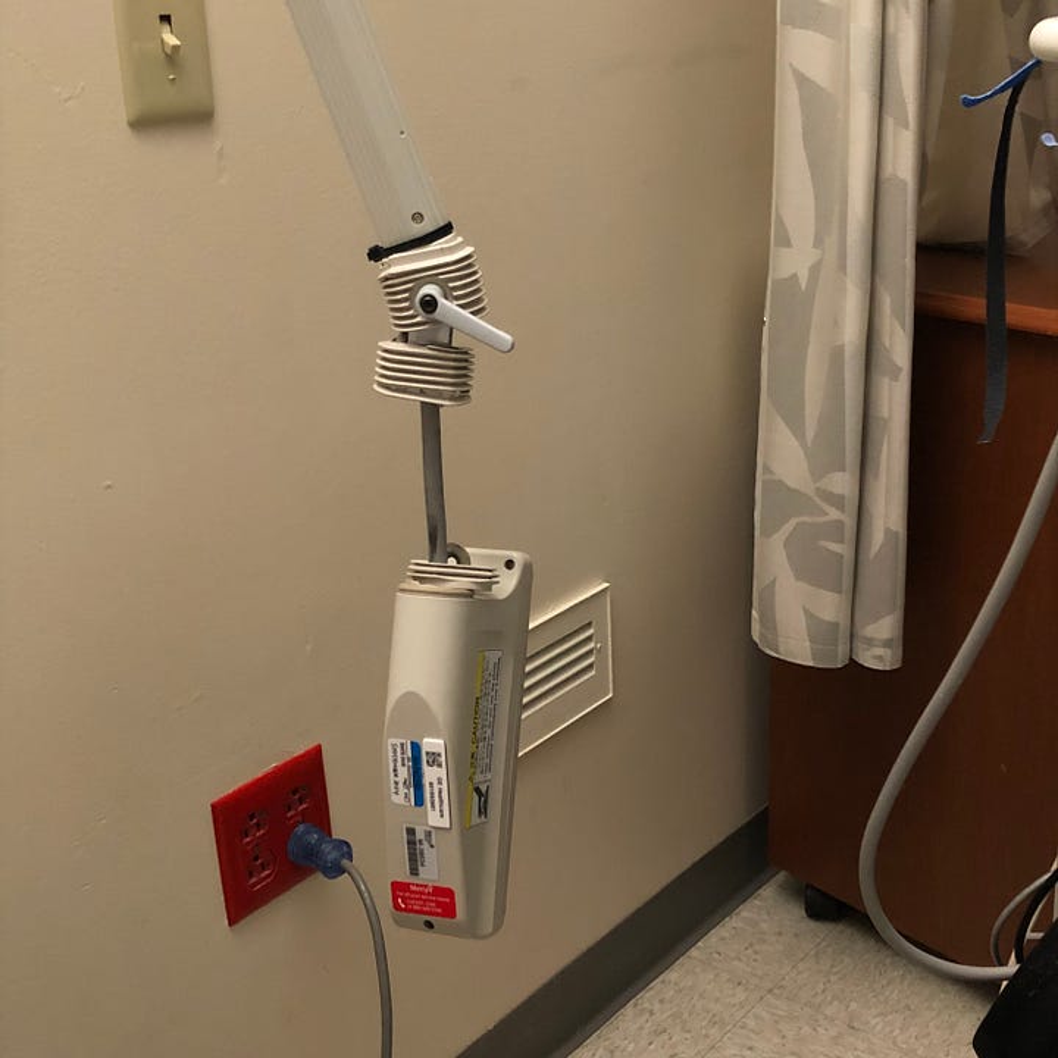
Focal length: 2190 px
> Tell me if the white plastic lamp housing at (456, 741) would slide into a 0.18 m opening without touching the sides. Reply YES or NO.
YES
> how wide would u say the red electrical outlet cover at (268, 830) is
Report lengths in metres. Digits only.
0.10
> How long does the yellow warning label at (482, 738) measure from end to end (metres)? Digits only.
0.10
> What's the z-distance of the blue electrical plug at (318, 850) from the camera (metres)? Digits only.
1.76
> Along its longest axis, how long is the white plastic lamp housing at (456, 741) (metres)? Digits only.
0.22
